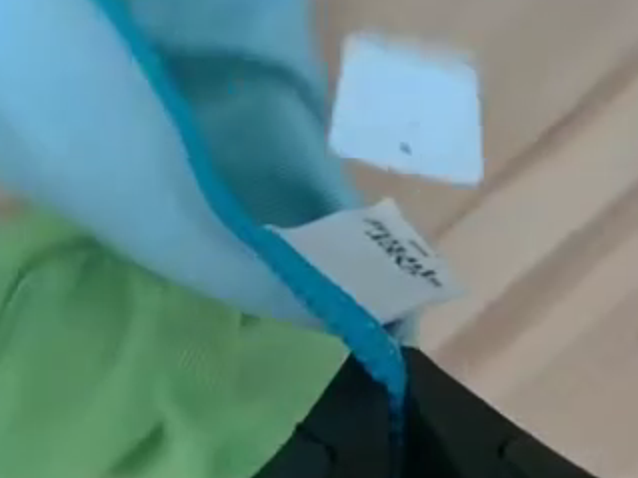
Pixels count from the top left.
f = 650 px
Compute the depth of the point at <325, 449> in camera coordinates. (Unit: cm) 6.9 centimetres
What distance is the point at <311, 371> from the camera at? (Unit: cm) 26.0 centimetres
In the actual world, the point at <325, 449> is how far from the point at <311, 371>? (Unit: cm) 19.3 centimetres
